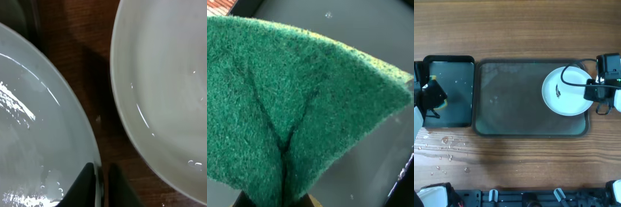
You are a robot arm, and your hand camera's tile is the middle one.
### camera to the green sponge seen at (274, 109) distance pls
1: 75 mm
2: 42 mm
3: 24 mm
1

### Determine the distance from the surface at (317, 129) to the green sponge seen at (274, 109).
14 mm

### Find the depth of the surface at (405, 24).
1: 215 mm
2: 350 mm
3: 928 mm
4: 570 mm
1

